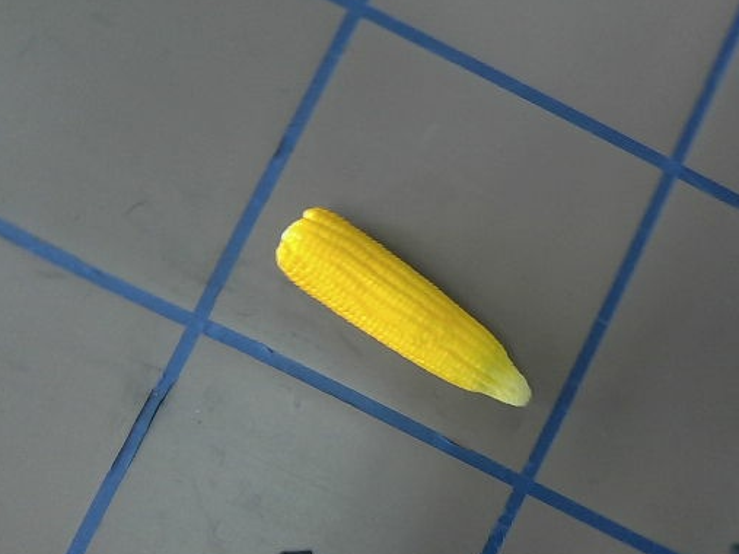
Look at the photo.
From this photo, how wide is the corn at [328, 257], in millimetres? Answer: ~47mm.
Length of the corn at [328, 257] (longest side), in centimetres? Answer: ~18.5cm.
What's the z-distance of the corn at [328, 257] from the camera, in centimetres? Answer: ~40.7cm.
